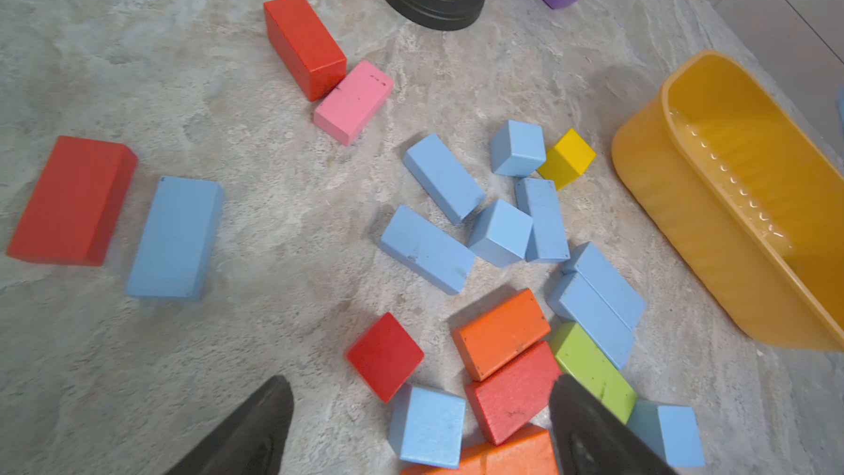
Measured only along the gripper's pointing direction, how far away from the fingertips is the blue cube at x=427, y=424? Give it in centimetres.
2.9 cm.
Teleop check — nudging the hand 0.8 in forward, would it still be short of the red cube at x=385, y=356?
Yes.
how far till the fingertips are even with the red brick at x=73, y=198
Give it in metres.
0.075 m.
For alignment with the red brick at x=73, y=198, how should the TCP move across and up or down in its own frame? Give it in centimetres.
Left: 16.9 cm / up: 2.2 cm.
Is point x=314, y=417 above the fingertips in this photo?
No.
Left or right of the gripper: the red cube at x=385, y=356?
Left.
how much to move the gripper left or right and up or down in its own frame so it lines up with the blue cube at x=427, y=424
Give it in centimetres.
Right: 0.2 cm / down: 6.9 cm.
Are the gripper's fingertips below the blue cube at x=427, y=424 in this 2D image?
No.
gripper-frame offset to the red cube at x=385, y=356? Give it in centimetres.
Left: 1.9 cm / down: 4.4 cm / forward: 4.4 cm.
